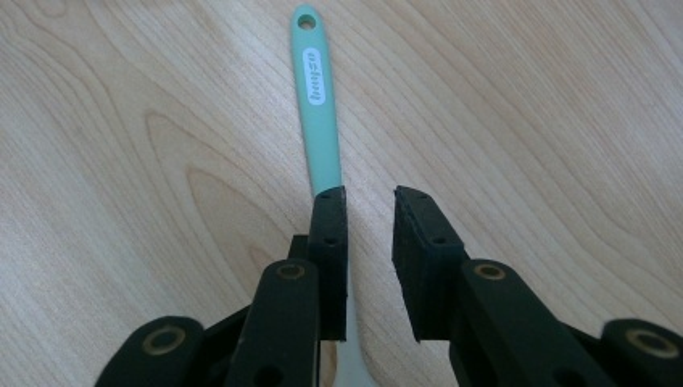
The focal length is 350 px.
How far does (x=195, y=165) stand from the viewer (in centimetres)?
13.8

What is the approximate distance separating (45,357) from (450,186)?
165 mm

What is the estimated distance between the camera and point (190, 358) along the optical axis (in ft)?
0.174

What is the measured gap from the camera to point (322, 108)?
0.140 m

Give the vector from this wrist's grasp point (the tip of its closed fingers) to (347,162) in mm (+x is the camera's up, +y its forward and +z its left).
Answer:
(19, 33, 6)

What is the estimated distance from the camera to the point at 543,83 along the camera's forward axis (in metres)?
0.159

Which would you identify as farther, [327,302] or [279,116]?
[279,116]

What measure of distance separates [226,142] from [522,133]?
128 mm

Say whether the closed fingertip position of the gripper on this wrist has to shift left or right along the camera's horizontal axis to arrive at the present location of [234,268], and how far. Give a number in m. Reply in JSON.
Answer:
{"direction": "left", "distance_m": 0.050}

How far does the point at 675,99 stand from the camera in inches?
6.54

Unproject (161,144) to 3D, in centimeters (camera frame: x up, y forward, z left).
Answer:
(1.9, 13.7, 7.0)

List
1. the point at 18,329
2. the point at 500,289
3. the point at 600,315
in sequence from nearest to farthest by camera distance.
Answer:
the point at 500,289 < the point at 18,329 < the point at 600,315

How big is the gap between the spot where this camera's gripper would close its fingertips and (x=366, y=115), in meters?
0.053

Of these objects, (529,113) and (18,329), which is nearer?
(18,329)

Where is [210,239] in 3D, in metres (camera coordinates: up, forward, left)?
(-0.018, 0.135, 0.050)

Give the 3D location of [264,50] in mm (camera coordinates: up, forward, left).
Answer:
(59, 146, 32)

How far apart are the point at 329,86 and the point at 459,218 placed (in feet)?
0.253

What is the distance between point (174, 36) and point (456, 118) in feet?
0.403

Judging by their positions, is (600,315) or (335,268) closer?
(335,268)

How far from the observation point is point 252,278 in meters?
0.135

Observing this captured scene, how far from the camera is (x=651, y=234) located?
0.156 metres

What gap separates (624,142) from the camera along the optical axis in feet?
0.525

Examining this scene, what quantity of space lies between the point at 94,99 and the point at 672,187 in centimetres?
25.2

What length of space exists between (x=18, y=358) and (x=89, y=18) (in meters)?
0.130

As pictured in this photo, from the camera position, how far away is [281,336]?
5.5 cm

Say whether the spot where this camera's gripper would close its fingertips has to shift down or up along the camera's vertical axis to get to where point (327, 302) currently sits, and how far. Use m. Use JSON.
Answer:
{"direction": "down", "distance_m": 0.018}

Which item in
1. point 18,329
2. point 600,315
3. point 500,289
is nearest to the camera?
point 500,289
